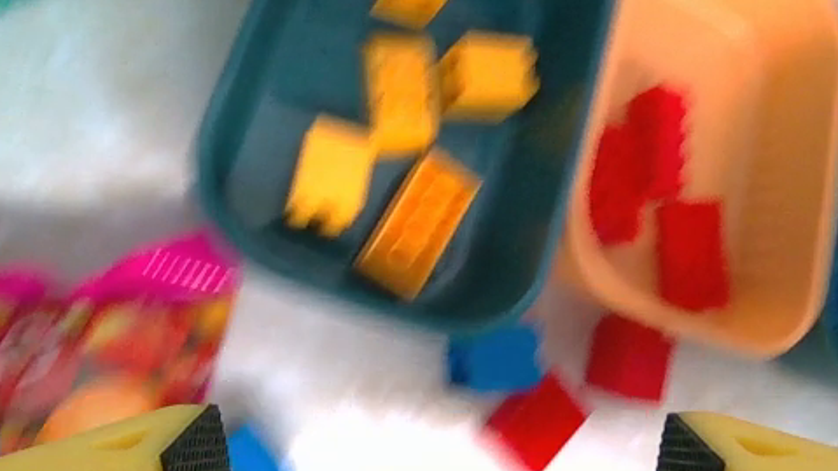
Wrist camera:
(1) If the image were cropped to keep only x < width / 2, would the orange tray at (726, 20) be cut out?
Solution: Yes
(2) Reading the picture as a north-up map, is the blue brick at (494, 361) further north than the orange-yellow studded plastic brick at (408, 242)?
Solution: No
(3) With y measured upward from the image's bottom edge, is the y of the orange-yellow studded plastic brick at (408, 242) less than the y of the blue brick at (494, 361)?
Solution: No
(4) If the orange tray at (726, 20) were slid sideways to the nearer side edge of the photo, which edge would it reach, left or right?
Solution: Right
